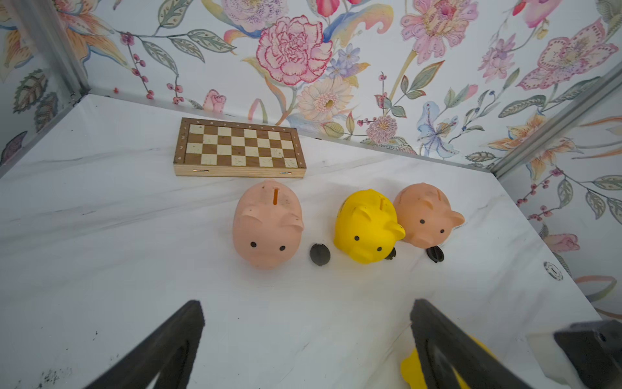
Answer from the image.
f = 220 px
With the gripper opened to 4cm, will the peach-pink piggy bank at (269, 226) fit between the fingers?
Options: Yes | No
No
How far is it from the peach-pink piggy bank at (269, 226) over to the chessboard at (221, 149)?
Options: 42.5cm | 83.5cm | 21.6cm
21.6cm
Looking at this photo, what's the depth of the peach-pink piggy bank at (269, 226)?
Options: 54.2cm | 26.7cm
26.7cm
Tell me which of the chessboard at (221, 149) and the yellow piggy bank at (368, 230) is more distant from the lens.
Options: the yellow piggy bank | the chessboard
the chessboard
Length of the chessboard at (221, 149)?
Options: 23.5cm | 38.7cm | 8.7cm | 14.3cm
23.5cm
